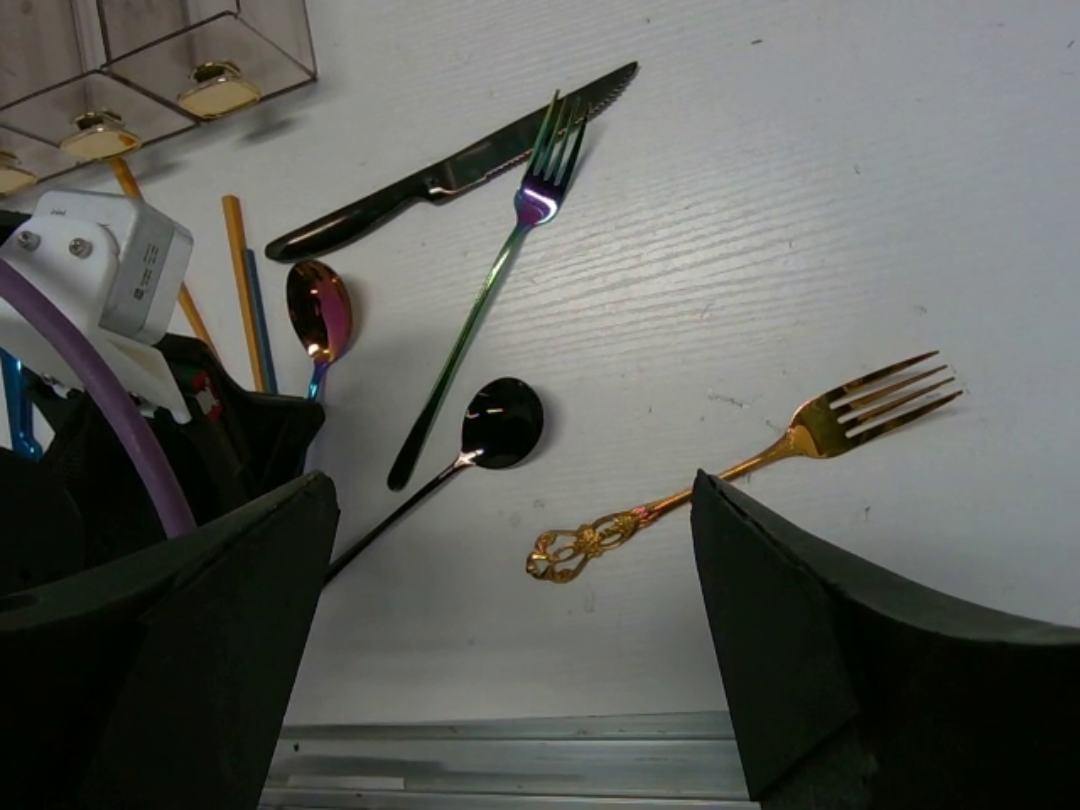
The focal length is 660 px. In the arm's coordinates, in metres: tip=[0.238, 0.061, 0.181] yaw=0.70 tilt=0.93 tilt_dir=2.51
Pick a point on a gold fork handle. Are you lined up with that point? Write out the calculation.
Gold fork handle: at (561, 556)
Spot straight below the gripper: (636, 454)
Error right in the picture ≈ -0.036 m
Error up in the picture ≈ -0.051 m
Picture right, in the arm's axes = (cos(yaw), sin(yaw)) = (cos(0.70), sin(0.70)) = (0.765, 0.644)
Picture up, in the arm's axes = (-sin(yaw), cos(yaw)) = (-0.644, 0.765)
Move = error right * picture right + error up * picture up = -0.036 * (0.765, 0.644) + (-0.051) * (-0.644, 0.765) = (0.005, -0.062) m
Goal = tip + move = (0.238, 0.061) + (0.005, -0.062) = (0.243, -0.001) m
Distance to move = sqrt(0.005^2 + (-0.062)^2) = 0.062 m
Lined up (within 0.02 m)? 0.062 >= 0.02, so no
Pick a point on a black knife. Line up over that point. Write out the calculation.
Black knife: at (448, 178)
Spot straight below the gripper: (636, 454)
Error right in the picture ≈ -0.096 m
Error up in the picture ≈ 0.138 m
Picture right, in the arm's axes = (cos(yaw), sin(yaw)) = (cos(0.70), sin(0.70)) = (0.765, 0.644)
Picture up, in the arm's axes = (-sin(yaw), cos(yaw)) = (-0.644, 0.765)
Move = error right * picture right + error up * picture up = -0.096 * (0.765, 0.644) + 0.138 * (-0.644, 0.765) = (-0.162, 0.044) m
Goal = tip + move = (0.238, 0.061) + (-0.162, 0.044) = (0.076, 0.105) m
Distance to move = sqrt((-0.162)^2 + 0.044^2) = 0.168 m
Lined up to begin with (within 0.02 m)? 0.168 >= 0.02, so no
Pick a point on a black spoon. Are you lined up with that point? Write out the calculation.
Black spoon: at (503, 414)
Spot straight below the gripper: (636, 454)
Error right in the picture ≈ -0.059 m
Error up in the picture ≈ 0.018 m
Picture right, in the arm's axes = (cos(yaw), sin(yaw)) = (cos(0.70), sin(0.70)) = (0.765, 0.644)
Picture up, in the arm's axes = (-sin(yaw), cos(yaw)) = (-0.644, 0.765)
Move = error right * picture right + error up * picture up = -0.059 * (0.765, 0.644) + 0.018 * (-0.644, 0.765) = (-0.057, -0.024) m
Goal = tip + move = (0.238, 0.061) + (-0.057, -0.024) = (0.181, 0.037) m
Distance to move = sqrt((-0.057)^2 + (-0.024)^2) = 0.062 m
Lined up (within 0.02 m)? 0.062 >= 0.02, so no
